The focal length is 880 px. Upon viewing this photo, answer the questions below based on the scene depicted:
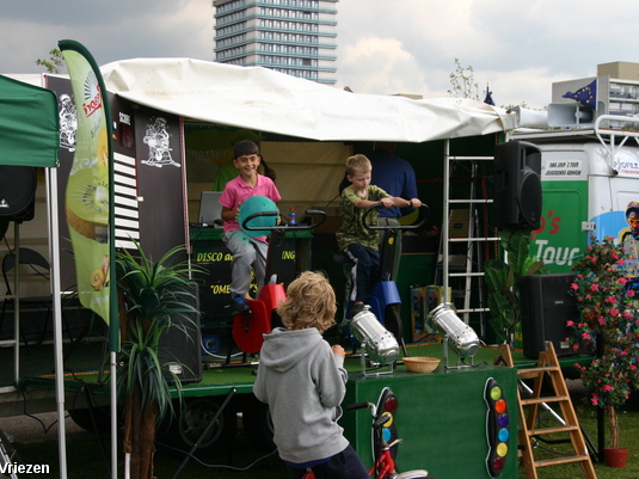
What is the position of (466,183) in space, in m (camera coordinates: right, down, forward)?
(1.59, -0.61, 9.50)

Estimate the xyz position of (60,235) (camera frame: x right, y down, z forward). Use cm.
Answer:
(-198, -3, 670)

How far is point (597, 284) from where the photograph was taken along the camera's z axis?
6923 millimetres

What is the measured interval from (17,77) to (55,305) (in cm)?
228

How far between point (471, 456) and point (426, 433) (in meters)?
0.40

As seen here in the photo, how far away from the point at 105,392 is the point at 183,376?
513 mm

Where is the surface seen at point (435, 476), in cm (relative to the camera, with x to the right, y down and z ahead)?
(74, 152, 564)

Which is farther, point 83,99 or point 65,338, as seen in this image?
point 65,338

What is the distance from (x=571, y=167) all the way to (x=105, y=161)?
532 cm

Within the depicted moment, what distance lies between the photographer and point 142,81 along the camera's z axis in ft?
21.1

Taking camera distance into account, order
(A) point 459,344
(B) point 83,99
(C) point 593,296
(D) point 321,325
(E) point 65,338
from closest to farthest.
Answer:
(D) point 321,325 < (B) point 83,99 < (A) point 459,344 < (C) point 593,296 < (E) point 65,338

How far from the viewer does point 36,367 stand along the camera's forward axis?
6.75 m

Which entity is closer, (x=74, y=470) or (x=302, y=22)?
(x=74, y=470)

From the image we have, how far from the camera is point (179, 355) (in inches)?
230

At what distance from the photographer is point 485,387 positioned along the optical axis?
5891 millimetres

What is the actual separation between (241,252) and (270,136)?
3.38m

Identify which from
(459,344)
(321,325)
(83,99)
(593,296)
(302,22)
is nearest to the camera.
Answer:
(321,325)

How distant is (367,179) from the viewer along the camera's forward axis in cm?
720

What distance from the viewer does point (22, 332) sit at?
7.88m

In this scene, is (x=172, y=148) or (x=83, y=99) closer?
(x=83, y=99)

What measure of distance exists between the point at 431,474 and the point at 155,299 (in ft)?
6.82

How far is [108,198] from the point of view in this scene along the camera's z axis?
4792 mm

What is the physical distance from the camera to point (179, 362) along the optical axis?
582 cm
